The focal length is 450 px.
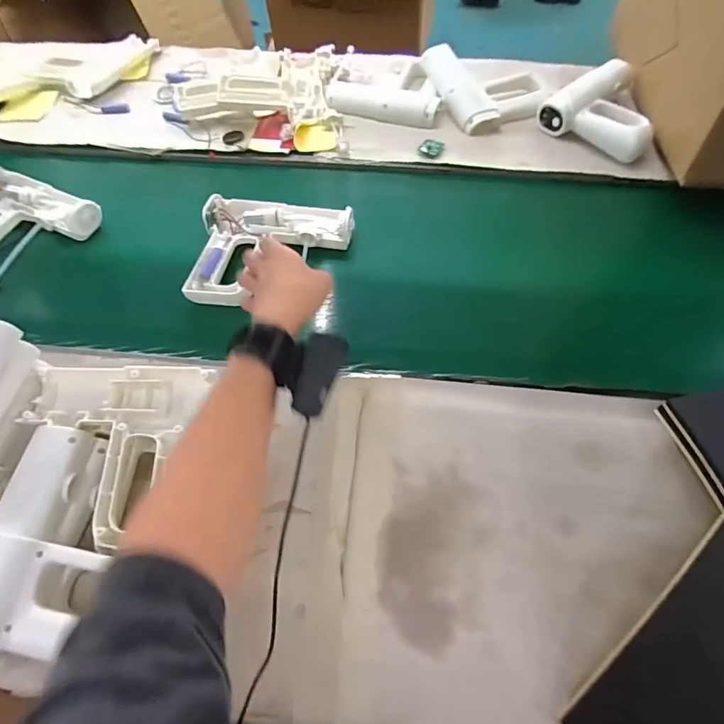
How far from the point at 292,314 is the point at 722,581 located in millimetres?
470

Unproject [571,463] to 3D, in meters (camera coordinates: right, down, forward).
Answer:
(0.228, 0.110, 0.492)

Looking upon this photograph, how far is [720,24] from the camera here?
1.909ft

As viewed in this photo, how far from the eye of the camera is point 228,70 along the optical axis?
0.899 m

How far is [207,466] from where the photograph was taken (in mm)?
328

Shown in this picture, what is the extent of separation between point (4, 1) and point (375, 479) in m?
1.853

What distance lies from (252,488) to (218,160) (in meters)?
0.628

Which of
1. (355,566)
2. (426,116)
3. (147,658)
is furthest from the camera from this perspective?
(426,116)

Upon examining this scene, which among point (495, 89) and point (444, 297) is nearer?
point (444, 297)

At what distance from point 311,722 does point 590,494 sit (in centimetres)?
34.0

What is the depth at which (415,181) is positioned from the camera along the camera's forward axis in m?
0.750

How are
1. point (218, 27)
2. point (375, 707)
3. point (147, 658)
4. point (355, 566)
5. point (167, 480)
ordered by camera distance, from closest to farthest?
point (147, 658)
point (167, 480)
point (375, 707)
point (355, 566)
point (218, 27)

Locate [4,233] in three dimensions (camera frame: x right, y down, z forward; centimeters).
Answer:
(-55.2, -19.9, 69.7)

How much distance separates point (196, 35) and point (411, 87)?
0.816 meters

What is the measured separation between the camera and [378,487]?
1.573ft

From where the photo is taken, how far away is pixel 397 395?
1.703 ft

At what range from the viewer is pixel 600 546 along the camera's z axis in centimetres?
44.6

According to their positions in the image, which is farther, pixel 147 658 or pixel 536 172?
pixel 536 172

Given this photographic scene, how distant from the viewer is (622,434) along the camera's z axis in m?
0.499

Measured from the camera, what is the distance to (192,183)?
0.756 meters

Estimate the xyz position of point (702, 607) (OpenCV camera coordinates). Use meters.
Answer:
(0.333, 0.240, 0.442)

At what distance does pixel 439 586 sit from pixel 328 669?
0.400 feet

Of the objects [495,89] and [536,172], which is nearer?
[536,172]
